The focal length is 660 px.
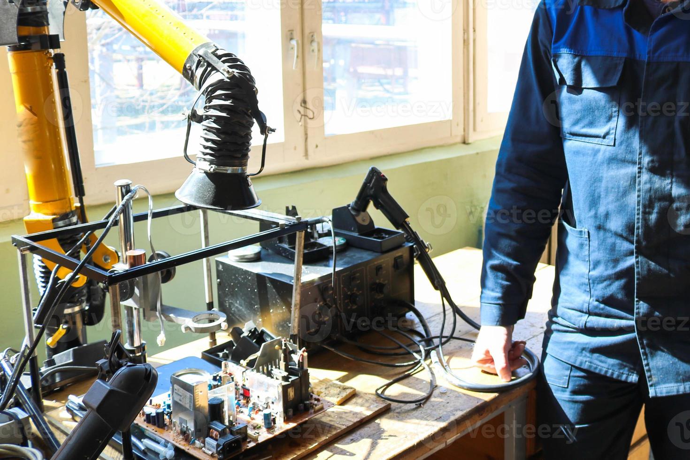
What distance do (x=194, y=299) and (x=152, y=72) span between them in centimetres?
68

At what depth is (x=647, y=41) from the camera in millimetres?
1042

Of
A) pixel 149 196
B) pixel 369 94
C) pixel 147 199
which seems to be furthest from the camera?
pixel 369 94

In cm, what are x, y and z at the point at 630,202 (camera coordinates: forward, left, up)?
(105, -45, 4)

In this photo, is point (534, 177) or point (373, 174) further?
point (373, 174)

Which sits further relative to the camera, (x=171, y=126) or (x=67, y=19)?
(x=171, y=126)

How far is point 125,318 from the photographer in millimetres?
1028

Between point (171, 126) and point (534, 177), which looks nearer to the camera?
point (534, 177)

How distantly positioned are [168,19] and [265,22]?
129cm

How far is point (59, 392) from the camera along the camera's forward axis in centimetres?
123

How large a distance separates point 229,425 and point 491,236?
58 centimetres

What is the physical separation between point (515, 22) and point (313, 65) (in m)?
1.32

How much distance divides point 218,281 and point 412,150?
4.84 ft

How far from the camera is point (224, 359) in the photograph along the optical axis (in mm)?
1250

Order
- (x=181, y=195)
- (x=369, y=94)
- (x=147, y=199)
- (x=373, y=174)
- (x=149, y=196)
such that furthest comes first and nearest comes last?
(x=369, y=94), (x=147, y=199), (x=373, y=174), (x=149, y=196), (x=181, y=195)

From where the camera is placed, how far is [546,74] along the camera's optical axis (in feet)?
3.83

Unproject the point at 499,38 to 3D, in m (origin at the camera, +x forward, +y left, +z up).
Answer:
(3.03, -0.71, 0.88)

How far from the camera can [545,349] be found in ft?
3.99

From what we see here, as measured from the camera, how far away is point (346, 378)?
49.4 inches

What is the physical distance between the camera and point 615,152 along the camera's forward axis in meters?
1.07

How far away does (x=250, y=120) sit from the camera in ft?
2.86

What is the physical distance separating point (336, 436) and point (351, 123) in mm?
1624

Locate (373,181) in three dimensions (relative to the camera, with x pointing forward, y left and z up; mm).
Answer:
(1490, -65, 108)
